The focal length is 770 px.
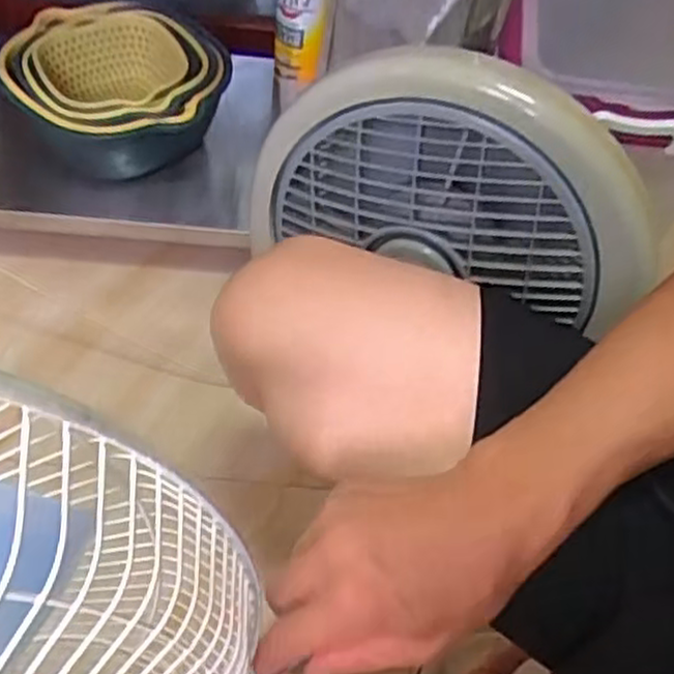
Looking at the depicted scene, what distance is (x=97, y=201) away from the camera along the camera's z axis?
0.85 meters

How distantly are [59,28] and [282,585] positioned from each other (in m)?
0.78

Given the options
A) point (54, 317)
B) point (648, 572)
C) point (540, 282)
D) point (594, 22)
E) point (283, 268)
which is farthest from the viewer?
point (54, 317)

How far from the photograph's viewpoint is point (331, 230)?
0.68 meters

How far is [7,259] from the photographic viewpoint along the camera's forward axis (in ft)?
2.97

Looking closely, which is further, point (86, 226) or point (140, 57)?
point (140, 57)

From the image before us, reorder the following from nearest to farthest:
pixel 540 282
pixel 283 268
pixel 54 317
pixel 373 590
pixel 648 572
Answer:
pixel 373 590, pixel 648 572, pixel 283 268, pixel 540 282, pixel 54 317

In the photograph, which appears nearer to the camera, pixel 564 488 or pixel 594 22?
pixel 564 488

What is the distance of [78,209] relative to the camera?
84.4 centimetres

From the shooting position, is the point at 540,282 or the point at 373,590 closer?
the point at 373,590

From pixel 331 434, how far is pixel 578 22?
0.53 m

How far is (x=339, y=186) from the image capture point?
66.1 cm

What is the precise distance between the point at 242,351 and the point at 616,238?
0.43m

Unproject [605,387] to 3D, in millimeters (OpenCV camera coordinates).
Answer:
(118, 24, 353)

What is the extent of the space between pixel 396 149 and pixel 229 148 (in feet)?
1.15

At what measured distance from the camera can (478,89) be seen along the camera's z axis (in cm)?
60.5

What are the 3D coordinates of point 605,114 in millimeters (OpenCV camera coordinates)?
(220, -182, 687)

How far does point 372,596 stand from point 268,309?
19.6cm

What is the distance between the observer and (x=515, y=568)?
0.33 meters

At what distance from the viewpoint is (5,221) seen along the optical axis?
2.795ft

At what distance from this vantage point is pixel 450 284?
48.6 cm

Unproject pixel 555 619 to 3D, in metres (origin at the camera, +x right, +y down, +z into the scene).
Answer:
(0.127, 0.166, 0.446)

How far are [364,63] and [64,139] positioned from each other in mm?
418
